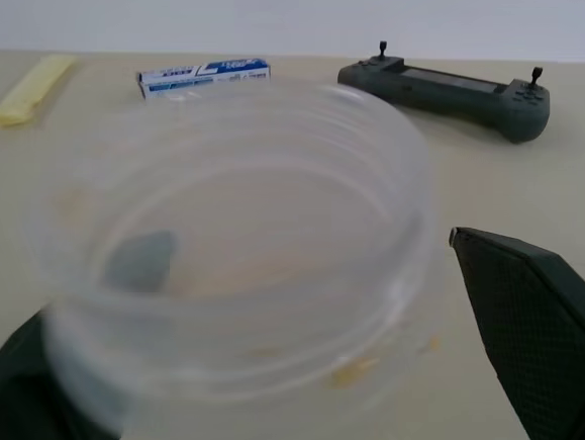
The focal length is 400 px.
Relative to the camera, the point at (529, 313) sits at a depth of 6.9 cm.
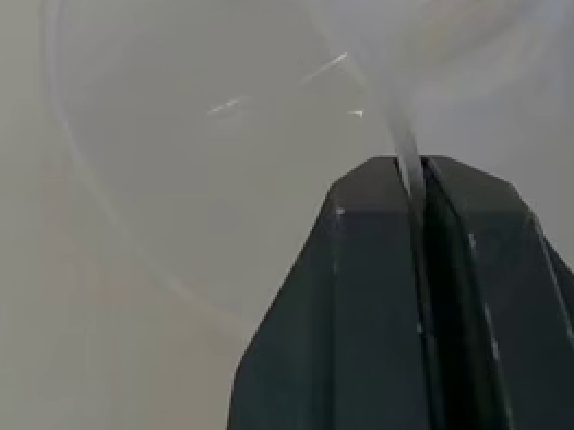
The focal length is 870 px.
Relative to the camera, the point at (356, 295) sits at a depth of 6.7 cm.
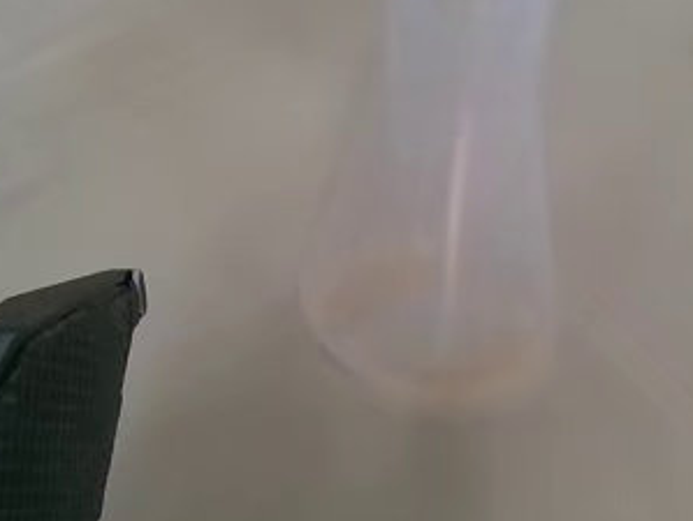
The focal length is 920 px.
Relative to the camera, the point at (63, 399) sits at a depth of 8.1 cm.
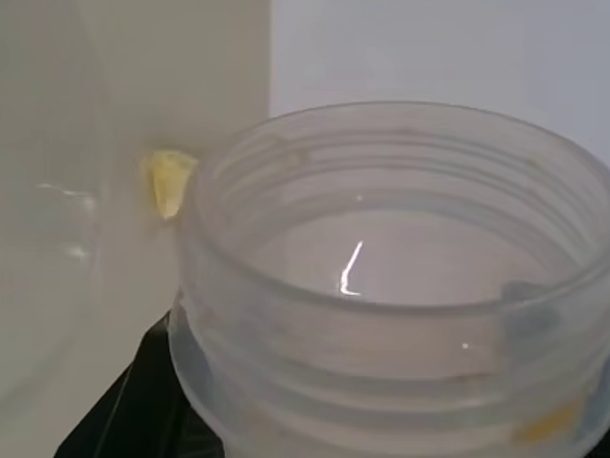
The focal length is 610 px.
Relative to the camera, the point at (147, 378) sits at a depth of 6.8 cm.
